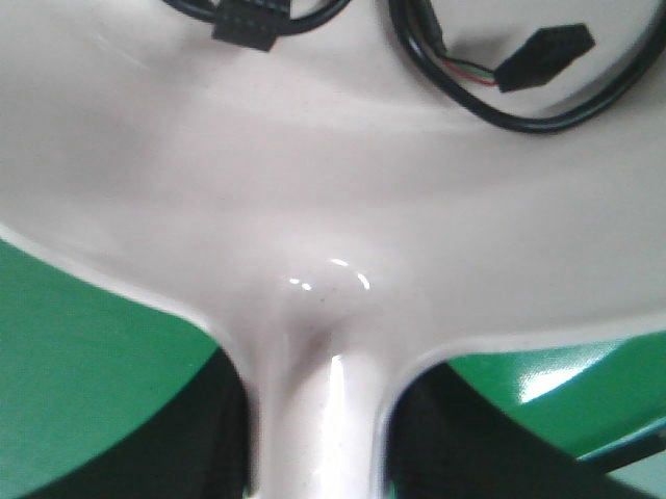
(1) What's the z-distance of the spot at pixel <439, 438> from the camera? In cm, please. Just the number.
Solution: 7.1
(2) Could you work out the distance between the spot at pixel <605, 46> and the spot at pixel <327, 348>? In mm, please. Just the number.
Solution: 98
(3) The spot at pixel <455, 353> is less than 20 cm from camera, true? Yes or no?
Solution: yes
